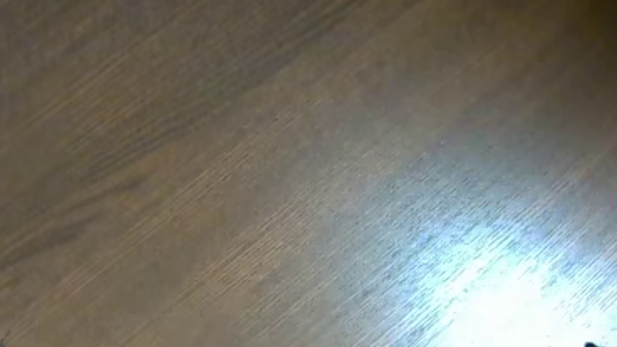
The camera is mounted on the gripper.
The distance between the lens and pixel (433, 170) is 37.9 cm.
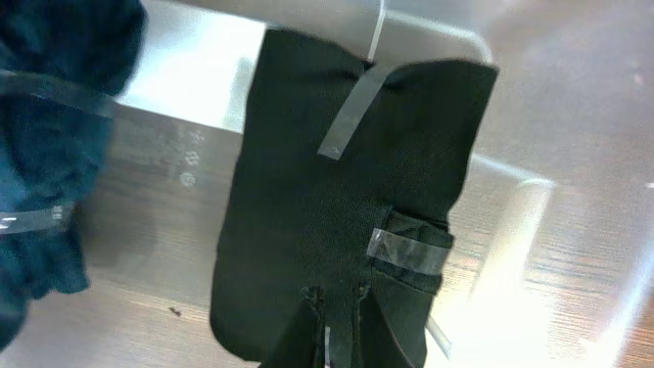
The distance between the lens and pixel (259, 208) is 17.5 cm.
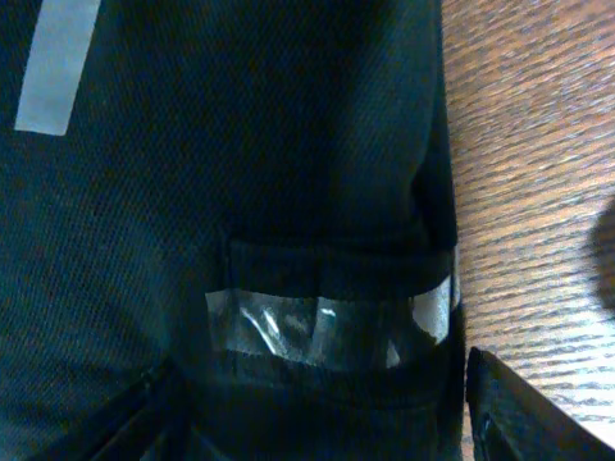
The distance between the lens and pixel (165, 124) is 7.8 cm.
